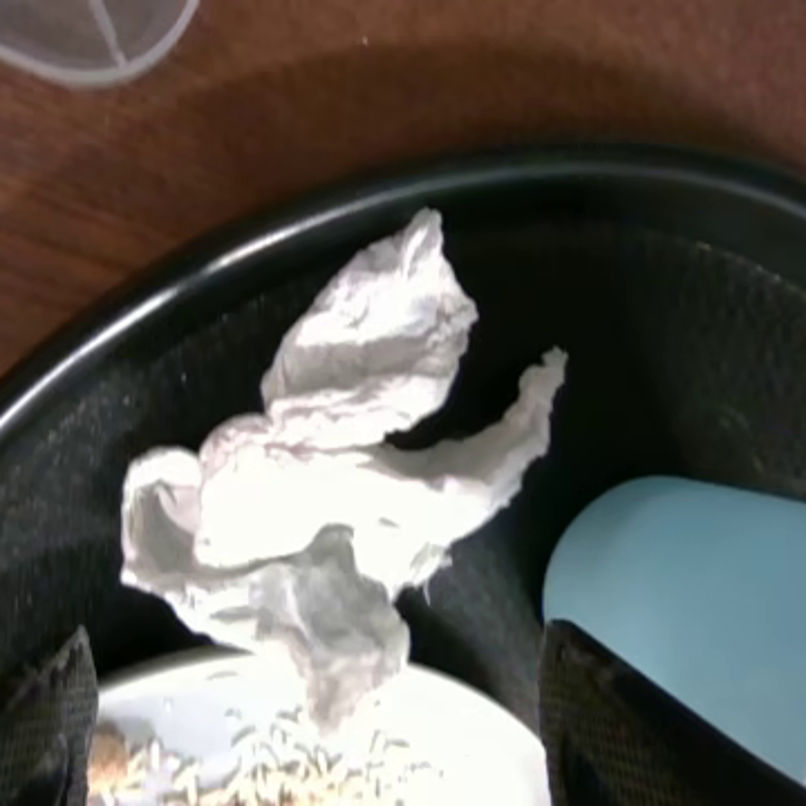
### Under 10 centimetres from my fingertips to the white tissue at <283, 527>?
Yes

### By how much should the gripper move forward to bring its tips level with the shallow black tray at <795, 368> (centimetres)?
11.1

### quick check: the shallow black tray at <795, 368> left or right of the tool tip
right

